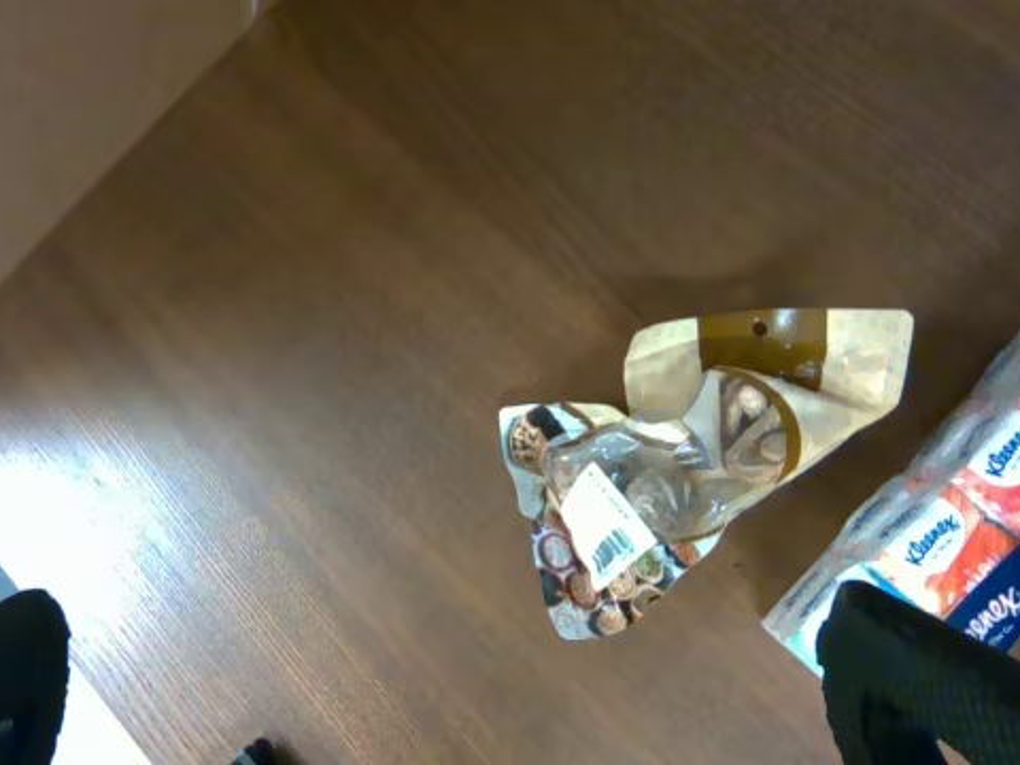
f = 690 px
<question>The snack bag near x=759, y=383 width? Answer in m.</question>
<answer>Approx. 0.104 m</answer>
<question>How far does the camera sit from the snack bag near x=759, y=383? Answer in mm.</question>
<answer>Approx. 349 mm</answer>
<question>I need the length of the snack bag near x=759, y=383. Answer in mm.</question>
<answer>Approx. 206 mm</answer>
